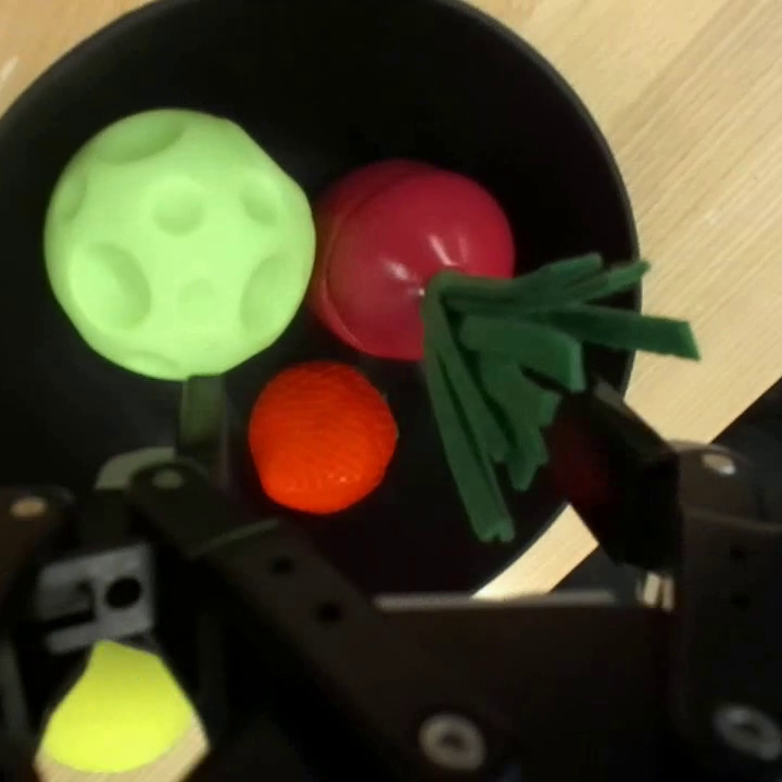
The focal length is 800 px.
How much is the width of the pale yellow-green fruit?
I'd say 2.4 in.
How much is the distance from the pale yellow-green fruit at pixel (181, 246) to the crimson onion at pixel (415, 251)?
Around 2.2 in.
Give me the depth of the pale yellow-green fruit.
The pale yellow-green fruit sits about 6.7 in away.
